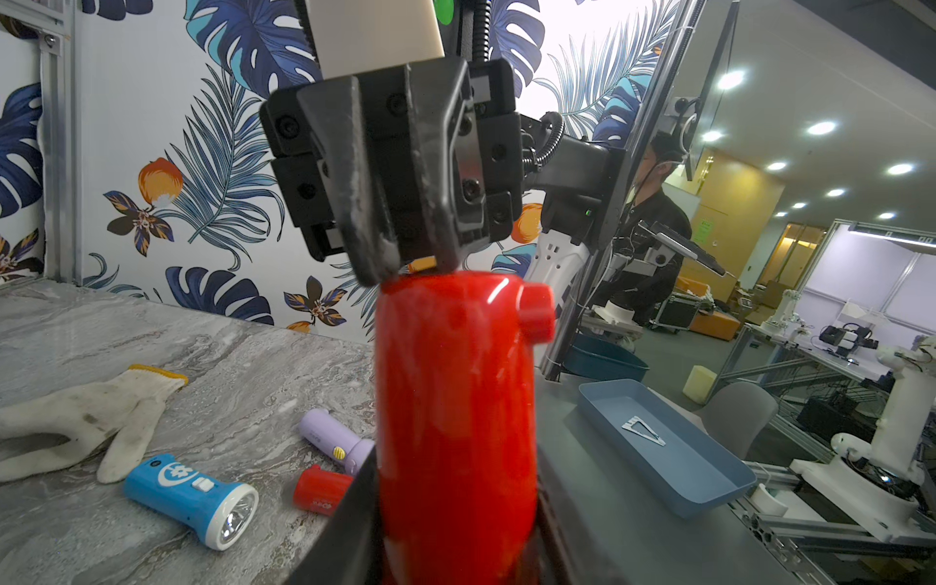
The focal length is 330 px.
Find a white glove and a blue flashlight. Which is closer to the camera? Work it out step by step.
White glove: at (89, 413), depth ≈ 34.9 cm
Blue flashlight: at (209, 504), depth ≈ 29.3 cm
Depths: 29.3 < 34.9
Closer to the camera: blue flashlight
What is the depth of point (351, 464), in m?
0.39
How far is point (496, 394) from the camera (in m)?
0.06
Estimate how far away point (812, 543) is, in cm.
52.9
